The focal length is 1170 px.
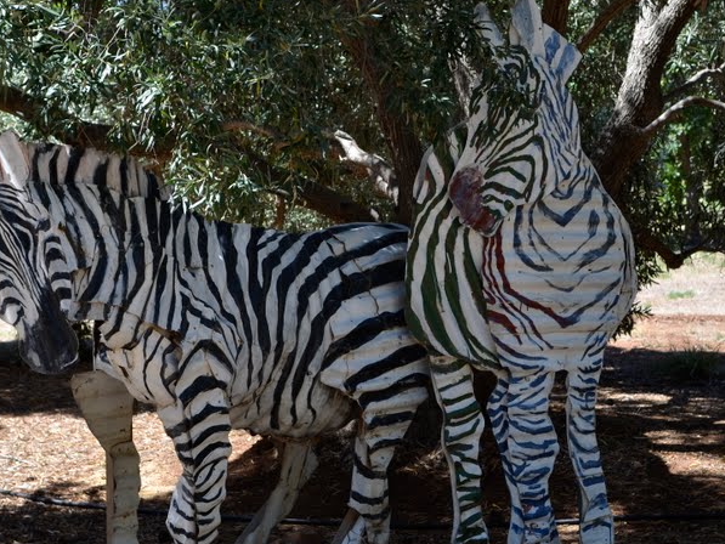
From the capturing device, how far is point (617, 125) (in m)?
7.76

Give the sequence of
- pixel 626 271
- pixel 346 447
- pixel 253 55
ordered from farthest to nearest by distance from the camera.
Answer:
pixel 346 447, pixel 626 271, pixel 253 55

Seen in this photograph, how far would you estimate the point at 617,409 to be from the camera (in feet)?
34.0

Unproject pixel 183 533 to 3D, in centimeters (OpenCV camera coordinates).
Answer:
(-80, 117, 531)

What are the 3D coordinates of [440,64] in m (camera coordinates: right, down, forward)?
(0.38, -1.01, 5.66)

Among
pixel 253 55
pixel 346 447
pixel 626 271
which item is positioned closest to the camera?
pixel 253 55

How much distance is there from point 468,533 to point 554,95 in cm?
220

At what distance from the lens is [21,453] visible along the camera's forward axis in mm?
9148

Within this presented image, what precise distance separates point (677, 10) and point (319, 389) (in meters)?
3.87

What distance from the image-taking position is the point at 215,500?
5.30m

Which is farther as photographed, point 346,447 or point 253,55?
point 346,447

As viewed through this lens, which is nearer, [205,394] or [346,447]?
[205,394]

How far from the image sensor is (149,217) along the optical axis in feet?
17.3

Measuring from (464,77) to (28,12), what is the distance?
2.88 meters

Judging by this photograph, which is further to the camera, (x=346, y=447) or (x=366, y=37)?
(x=346, y=447)

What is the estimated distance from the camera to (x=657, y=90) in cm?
786

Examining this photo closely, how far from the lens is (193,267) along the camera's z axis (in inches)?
211

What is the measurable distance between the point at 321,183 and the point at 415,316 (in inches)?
102

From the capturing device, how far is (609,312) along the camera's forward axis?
5.76m

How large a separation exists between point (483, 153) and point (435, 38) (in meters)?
0.71

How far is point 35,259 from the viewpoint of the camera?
4.94 metres

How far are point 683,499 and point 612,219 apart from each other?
2.34 m

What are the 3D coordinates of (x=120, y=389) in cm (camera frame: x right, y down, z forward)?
(-109, 53, 535)
